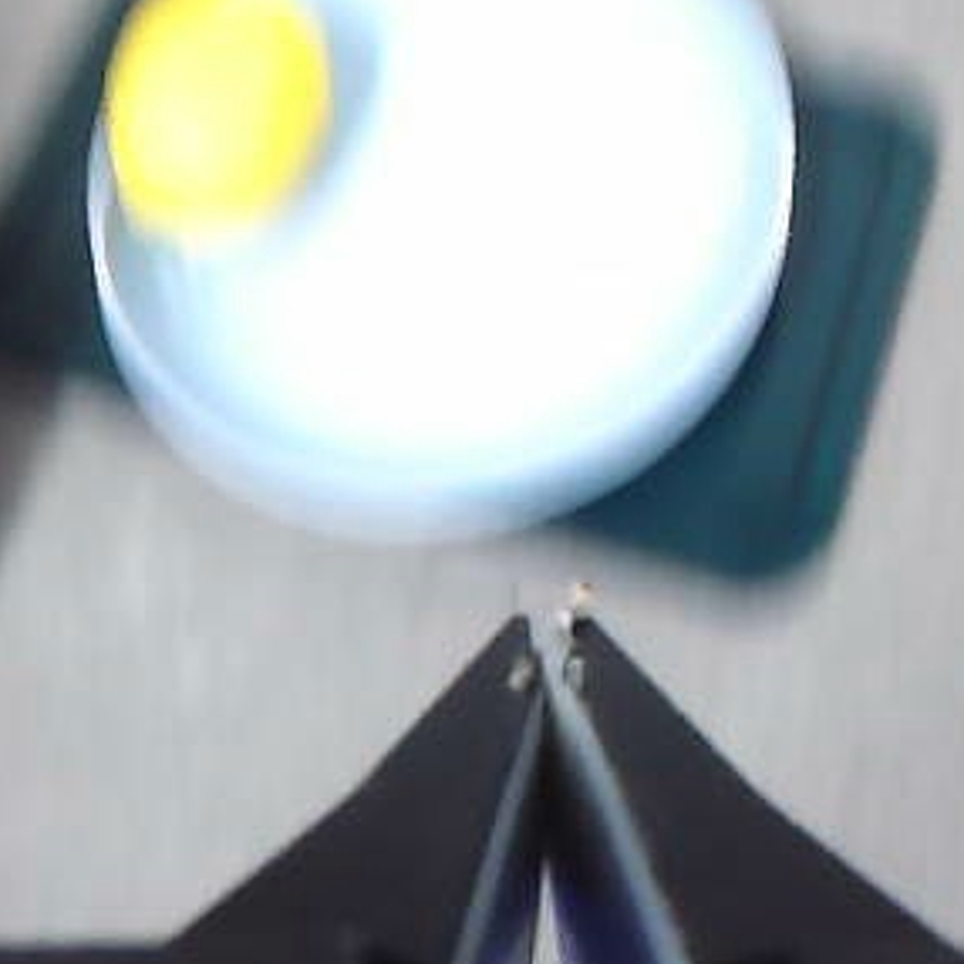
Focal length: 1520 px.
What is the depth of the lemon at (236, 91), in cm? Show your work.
Real size ≈ 6.2 cm
Endpoints: (107, 109), (331, 79)
Size in the image = √((331 − 107)² + (109 − 79)²) = 226 px
Depth = focal length × real size / size in the image = 1520 × 6.2 / 226 = 41.7 cm
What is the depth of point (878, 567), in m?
0.403
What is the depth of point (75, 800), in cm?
39.4
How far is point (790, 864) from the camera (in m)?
0.088
